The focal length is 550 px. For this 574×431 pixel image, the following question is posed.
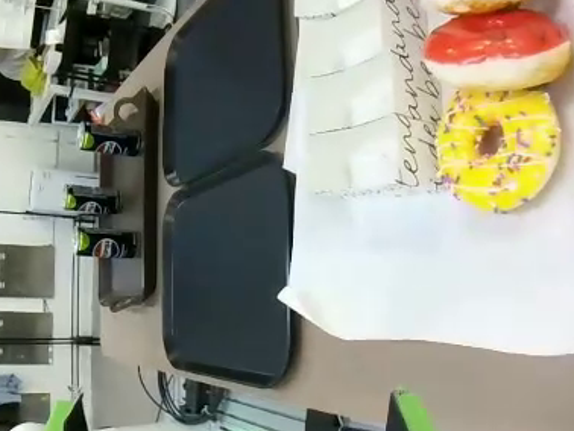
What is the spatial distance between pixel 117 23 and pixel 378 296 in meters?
2.817

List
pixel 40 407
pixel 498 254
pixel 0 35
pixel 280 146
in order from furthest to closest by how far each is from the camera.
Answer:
pixel 40 407, pixel 0 35, pixel 280 146, pixel 498 254

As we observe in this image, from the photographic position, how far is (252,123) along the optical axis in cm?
67.1

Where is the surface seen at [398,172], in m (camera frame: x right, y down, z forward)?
(0.081, -0.031, 0.390)

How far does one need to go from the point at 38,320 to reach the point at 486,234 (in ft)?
15.446

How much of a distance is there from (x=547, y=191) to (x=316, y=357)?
0.295 m

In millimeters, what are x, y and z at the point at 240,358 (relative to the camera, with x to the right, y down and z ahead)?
(-55, 174, 651)

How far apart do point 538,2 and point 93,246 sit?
88.2 centimetres

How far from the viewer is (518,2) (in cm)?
32.2

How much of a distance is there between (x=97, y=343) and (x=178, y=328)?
166.67 inches

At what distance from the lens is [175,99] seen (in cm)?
87.8

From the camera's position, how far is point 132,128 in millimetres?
1021

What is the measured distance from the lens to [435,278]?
0.402m

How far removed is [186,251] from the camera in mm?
806

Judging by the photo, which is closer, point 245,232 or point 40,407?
point 245,232

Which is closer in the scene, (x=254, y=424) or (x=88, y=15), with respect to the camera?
(x=254, y=424)

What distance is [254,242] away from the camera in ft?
2.113

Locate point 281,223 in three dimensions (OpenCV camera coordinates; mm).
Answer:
(-6, 9, 604)

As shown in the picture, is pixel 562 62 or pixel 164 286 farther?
pixel 164 286

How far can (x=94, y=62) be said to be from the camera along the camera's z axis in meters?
2.778

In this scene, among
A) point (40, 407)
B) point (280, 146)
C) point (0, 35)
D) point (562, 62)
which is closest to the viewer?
point (562, 62)

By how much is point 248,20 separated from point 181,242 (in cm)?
34.3

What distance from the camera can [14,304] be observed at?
14.039 feet
